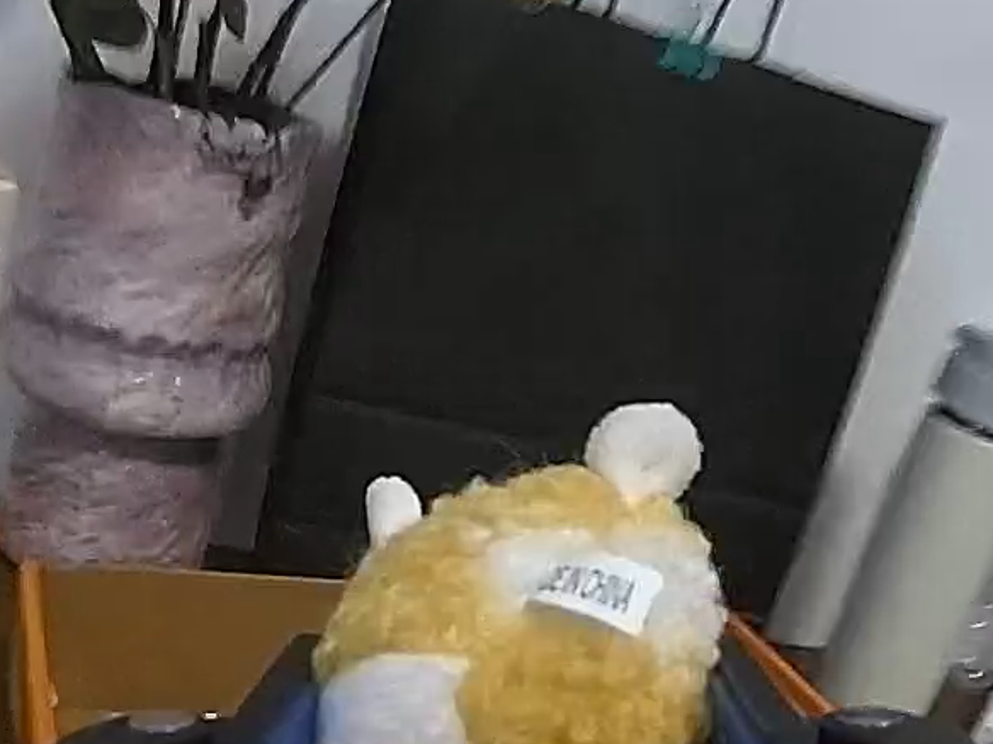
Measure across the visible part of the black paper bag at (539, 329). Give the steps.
Actual size ≈ 26.2 cm
Endpoints: (319, 256), (840, 429)
Size in pixels = √((840 - 319)² + (429 - 256)²) = 549 px
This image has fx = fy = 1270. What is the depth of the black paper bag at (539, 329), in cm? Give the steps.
Depth = focal length · actual size / size in pixels = 1270 · 26.2 / 549 = 60.6 cm
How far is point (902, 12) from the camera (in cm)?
66.9
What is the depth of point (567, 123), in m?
0.56
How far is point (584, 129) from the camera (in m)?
0.56
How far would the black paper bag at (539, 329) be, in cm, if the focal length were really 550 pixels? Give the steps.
Depth = focal length · actual size / size in pixels = 550 · 26.2 / 549 = 26.2 cm
